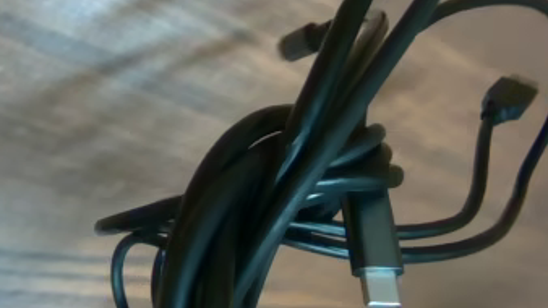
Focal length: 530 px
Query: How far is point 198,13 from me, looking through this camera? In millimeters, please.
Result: Its depth is about 258 mm.
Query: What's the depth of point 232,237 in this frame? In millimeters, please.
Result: That's 86 mm.
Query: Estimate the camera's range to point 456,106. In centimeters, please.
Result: It's about 34.3 cm away.
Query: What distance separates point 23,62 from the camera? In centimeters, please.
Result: I'd say 22.5 cm.
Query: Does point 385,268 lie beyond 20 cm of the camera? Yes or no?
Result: no
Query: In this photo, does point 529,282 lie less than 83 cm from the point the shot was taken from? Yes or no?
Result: yes
